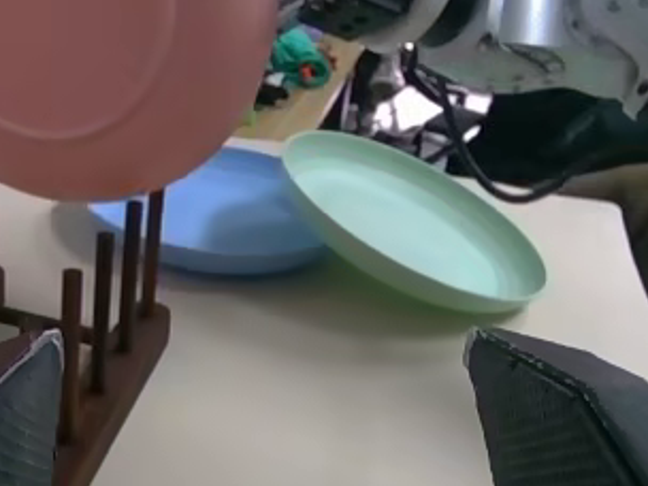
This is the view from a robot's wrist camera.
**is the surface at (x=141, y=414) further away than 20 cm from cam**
yes

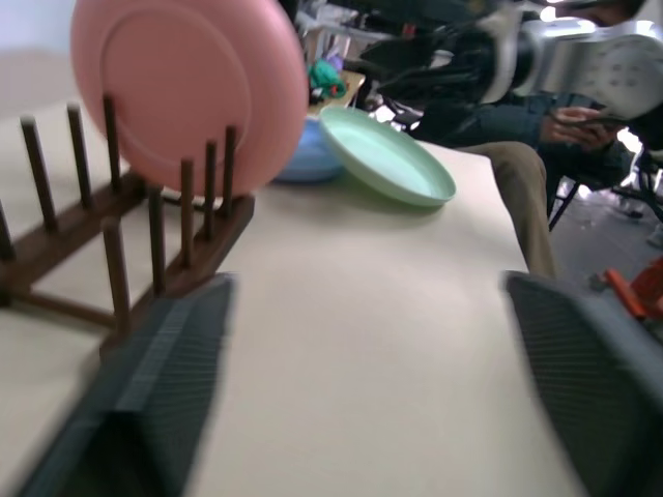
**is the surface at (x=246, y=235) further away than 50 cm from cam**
no

